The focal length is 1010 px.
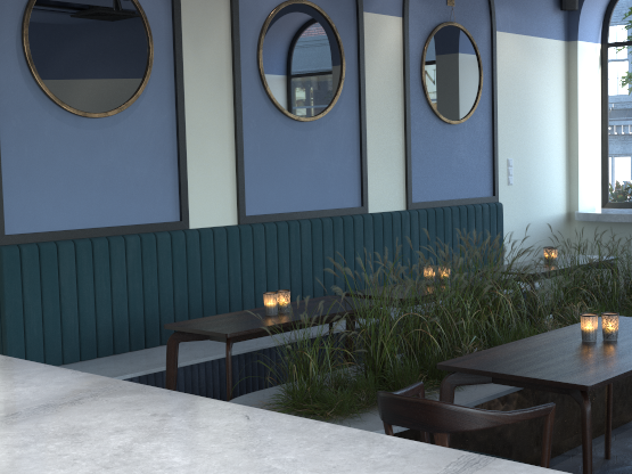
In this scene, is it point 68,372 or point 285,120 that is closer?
point 68,372

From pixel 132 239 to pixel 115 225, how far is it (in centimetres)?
13

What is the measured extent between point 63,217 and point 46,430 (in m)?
4.12

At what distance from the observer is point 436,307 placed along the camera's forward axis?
501cm

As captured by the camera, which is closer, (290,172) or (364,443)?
(364,443)

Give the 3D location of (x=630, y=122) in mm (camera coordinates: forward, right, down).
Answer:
(9959, 3171, -1158)

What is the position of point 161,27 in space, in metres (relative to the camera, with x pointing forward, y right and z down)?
(6.34, -0.95, -1.29)

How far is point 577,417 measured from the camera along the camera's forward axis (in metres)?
5.31

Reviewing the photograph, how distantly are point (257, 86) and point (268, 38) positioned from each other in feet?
1.12

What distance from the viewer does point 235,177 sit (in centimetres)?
681

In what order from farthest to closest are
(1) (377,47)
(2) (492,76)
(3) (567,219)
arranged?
1. (3) (567,219)
2. (2) (492,76)
3. (1) (377,47)

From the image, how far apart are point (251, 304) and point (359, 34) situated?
88.5 inches

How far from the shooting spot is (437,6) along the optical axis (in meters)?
8.31

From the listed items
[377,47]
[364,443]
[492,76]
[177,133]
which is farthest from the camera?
[492,76]

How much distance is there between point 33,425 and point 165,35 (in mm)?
4699

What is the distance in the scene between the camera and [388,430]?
137 inches

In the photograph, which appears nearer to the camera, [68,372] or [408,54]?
[68,372]

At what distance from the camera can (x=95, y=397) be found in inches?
85.9

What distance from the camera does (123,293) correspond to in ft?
20.1

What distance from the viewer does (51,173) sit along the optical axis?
19.2 feet

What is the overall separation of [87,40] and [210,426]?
14.7 feet

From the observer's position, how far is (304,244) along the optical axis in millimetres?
7187

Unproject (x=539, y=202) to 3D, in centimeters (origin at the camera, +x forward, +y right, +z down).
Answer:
(955, 214, -33)
